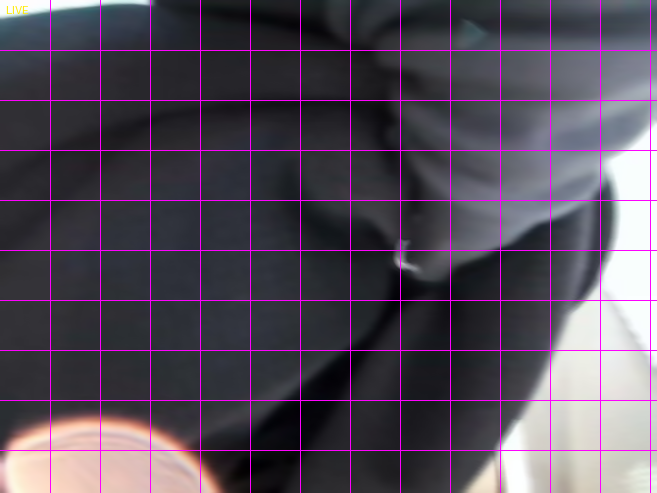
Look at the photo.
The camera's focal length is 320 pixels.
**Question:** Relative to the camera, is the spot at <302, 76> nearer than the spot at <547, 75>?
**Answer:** nope

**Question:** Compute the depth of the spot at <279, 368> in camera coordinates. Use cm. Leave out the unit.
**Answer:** 7.7

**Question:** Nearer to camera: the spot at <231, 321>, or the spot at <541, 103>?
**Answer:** spot at <541, 103>

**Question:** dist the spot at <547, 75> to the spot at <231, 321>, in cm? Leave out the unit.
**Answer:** 7.4

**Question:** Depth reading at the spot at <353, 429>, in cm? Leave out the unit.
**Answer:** 8.6

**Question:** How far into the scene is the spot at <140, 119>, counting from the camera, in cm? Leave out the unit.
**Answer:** 7.0

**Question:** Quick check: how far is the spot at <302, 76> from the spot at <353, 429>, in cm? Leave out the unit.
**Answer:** 8.8

